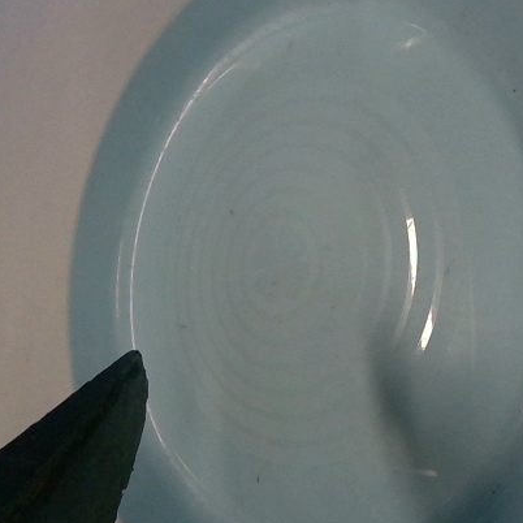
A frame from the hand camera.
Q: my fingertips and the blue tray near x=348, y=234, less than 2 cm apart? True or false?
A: false
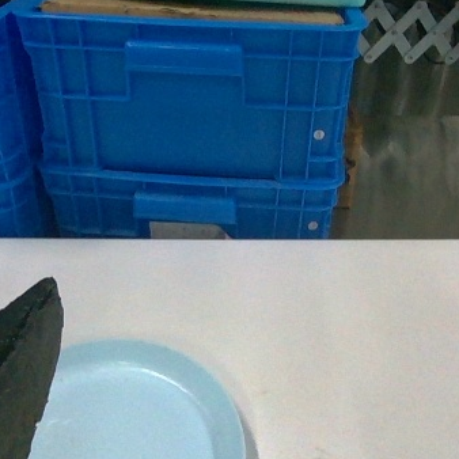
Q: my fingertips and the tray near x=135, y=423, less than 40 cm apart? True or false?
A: true
